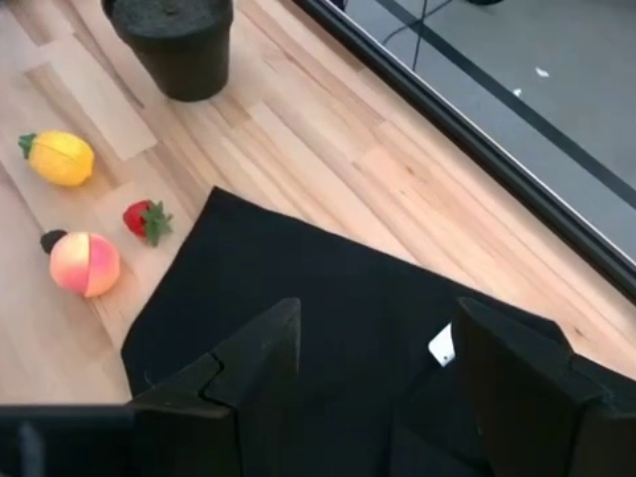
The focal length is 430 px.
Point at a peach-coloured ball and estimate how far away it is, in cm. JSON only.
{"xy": [85, 253], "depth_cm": 34.1}
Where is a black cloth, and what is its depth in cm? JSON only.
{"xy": [382, 419], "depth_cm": 33.9}
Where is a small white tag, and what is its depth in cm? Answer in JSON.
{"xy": [441, 346], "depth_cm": 36.8}
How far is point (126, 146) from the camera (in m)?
0.446
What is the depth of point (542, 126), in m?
1.650
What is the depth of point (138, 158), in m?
0.441
